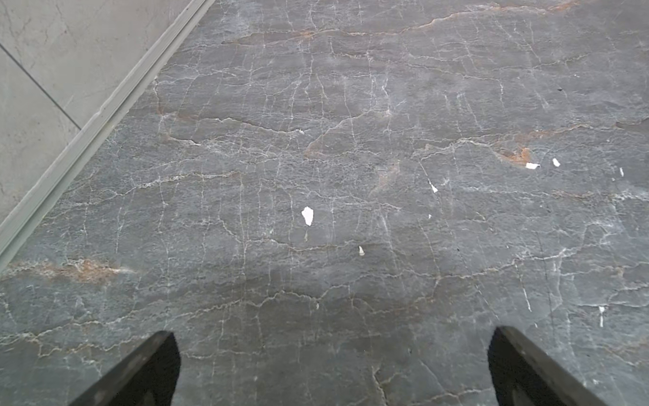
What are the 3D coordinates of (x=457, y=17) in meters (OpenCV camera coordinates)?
(0.110, -0.143, 0.248)

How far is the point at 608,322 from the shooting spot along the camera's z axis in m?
0.139

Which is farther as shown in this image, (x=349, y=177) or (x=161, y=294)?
(x=349, y=177)

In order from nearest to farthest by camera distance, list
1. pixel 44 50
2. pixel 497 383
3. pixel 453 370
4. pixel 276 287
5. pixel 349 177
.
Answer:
1. pixel 497 383
2. pixel 453 370
3. pixel 276 287
4. pixel 349 177
5. pixel 44 50

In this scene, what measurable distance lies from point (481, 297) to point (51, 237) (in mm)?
225

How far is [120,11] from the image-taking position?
29.6cm

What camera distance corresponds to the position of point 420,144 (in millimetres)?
192

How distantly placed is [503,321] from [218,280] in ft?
0.436

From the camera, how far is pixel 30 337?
0.524 ft

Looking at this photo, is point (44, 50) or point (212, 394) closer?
point (212, 394)

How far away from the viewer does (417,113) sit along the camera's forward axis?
204 millimetres

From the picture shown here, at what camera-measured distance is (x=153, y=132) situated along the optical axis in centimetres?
21.5

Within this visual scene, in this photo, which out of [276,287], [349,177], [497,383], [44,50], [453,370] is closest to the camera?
[497,383]

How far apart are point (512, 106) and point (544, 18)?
0.344 ft

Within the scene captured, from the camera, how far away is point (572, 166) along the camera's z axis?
0.176 metres

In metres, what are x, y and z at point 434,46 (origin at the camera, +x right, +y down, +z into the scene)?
(0.085, -0.113, 0.234)

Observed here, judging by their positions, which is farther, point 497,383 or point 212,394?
point 212,394

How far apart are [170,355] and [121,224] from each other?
0.370 ft

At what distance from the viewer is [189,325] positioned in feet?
0.510

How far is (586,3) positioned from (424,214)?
0.240m

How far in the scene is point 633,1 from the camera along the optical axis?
242mm

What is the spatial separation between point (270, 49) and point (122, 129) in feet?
0.389

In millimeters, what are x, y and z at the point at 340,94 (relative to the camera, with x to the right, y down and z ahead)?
(11, -71, 218)
